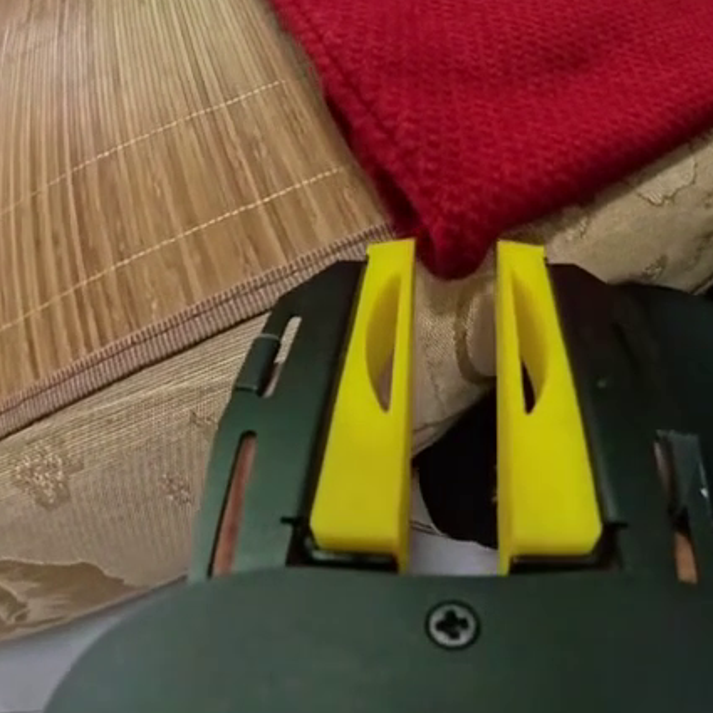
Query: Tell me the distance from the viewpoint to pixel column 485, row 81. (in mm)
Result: Maybe 220 mm.
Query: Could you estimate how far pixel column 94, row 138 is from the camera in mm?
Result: Depth: 272 mm.
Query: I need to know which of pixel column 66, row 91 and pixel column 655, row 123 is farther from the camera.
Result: That would be pixel column 66, row 91.
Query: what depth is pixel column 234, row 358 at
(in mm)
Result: Maybe 243 mm.
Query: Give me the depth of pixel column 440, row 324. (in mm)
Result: Close to 251 mm.
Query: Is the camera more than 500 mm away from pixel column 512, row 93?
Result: No.
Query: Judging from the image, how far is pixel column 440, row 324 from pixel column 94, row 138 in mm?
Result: I'd say 255 mm.
